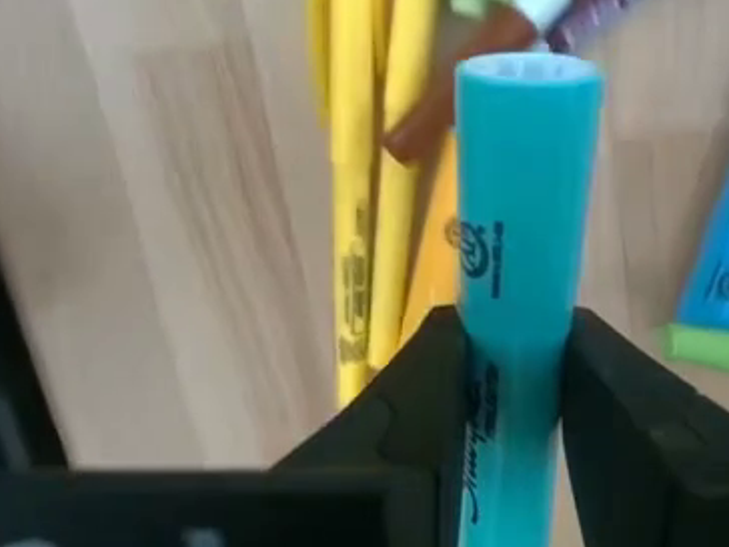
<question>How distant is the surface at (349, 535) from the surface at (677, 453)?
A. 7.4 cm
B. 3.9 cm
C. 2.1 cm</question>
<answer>B. 3.9 cm</answer>
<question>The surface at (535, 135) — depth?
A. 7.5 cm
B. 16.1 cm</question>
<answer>A. 7.5 cm</answer>
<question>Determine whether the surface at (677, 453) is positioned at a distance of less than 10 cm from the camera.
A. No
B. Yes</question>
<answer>B. Yes</answer>
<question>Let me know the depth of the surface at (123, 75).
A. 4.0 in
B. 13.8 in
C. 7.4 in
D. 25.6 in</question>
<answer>C. 7.4 in</answer>
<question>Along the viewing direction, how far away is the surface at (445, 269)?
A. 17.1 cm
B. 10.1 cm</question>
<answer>A. 17.1 cm</answer>
